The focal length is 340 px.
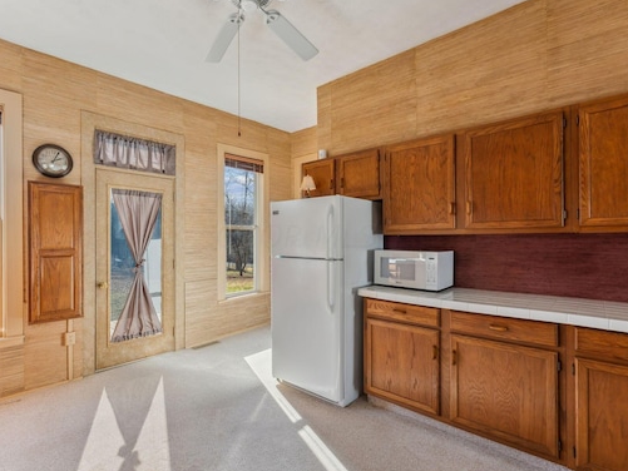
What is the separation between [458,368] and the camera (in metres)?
2.31

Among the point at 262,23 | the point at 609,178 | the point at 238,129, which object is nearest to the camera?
the point at 609,178

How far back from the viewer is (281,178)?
5141 millimetres

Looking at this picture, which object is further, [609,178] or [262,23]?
[262,23]

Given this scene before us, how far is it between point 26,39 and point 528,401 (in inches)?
178

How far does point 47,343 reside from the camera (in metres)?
2.88

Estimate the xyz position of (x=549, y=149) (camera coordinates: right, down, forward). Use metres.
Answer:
(1.49, -0.55, 2.22)

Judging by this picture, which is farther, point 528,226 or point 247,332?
point 247,332

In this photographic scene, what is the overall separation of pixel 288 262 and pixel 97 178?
213 cm

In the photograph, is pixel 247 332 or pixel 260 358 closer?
pixel 260 358

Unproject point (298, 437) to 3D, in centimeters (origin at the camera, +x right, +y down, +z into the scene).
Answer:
(-11, 138, 229)

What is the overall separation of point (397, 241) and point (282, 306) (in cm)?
123

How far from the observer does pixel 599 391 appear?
1.85 metres

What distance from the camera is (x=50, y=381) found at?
114 inches

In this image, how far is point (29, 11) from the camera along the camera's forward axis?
2329 mm

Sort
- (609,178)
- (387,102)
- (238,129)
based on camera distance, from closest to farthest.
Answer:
(609,178) < (387,102) < (238,129)

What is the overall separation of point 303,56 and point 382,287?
1861 mm

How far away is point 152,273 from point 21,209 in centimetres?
134

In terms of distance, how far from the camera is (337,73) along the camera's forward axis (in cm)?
338

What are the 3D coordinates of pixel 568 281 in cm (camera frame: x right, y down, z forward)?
(173, 31, 241)

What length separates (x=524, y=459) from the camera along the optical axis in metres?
2.09

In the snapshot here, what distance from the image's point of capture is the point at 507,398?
2121 mm

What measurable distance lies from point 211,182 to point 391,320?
9.23 feet
